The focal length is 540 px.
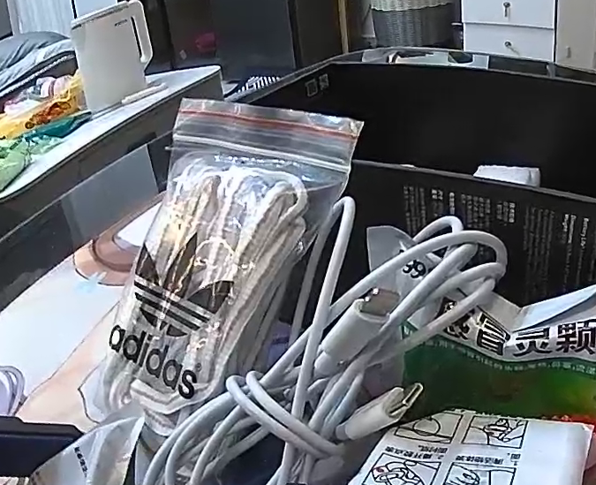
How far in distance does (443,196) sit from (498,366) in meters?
0.047

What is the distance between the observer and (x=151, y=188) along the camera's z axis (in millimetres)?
380

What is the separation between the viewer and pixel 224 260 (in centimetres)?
15.5

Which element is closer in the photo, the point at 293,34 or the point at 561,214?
the point at 561,214

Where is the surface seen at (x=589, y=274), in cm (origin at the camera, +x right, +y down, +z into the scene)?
(7.2, 0.6, 12.2)

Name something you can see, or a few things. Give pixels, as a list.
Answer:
- black box [519,171]

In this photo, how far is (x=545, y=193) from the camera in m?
0.124

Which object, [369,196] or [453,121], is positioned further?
[453,121]

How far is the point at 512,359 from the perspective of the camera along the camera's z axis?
11.4 centimetres

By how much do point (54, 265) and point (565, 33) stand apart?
1782 mm

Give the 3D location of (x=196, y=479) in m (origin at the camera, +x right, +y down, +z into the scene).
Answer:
(-0.030, 0.060, 0.133)

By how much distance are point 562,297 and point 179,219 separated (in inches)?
4.56

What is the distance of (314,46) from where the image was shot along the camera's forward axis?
231.2cm

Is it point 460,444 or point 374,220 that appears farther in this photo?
point 374,220

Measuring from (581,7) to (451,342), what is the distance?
1.823 m

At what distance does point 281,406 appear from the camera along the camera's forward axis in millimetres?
124

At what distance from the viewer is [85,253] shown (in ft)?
1.046

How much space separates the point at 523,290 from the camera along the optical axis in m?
0.134
